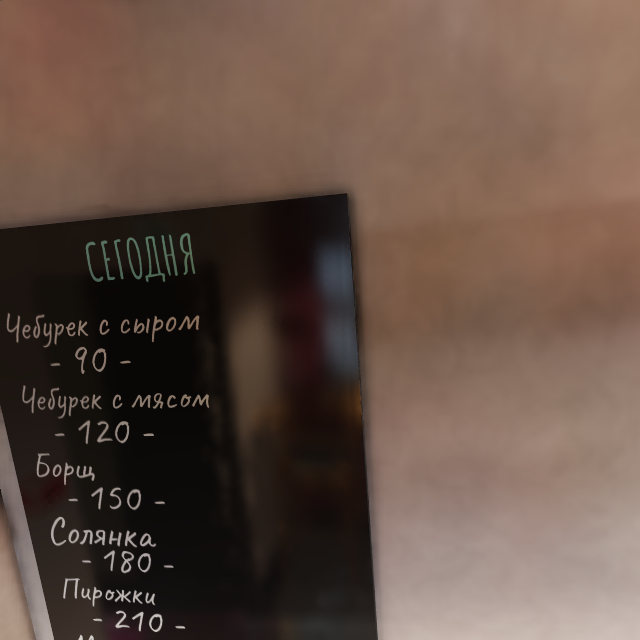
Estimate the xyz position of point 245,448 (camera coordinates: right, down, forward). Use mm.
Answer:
(-139, 240, 780)

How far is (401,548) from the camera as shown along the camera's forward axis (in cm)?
78.4

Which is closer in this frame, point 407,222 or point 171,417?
point 407,222

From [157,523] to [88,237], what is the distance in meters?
0.575

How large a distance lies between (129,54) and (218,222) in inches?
12.32

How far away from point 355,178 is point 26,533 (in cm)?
103.4

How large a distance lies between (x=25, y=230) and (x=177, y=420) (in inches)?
17.66

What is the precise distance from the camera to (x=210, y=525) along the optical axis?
826mm

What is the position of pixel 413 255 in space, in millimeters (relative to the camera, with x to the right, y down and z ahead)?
(152, -105, 681)

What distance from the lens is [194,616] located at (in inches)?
34.47

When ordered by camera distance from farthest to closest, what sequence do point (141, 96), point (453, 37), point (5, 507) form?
point (5, 507)
point (141, 96)
point (453, 37)

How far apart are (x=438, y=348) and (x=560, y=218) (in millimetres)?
270

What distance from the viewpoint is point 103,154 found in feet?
2.414

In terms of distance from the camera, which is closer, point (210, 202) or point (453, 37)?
point (453, 37)

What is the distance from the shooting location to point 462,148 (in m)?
0.639

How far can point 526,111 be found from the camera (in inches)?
24.22

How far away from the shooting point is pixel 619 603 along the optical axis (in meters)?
0.734

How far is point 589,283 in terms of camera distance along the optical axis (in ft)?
2.116

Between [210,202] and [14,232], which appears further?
[14,232]

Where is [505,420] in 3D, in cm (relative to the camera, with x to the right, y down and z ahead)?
(31.3, 17.0, 70.6)

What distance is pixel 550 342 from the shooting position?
671mm

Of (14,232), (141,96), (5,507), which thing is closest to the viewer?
(141,96)

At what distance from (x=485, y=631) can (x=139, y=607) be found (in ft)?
2.322
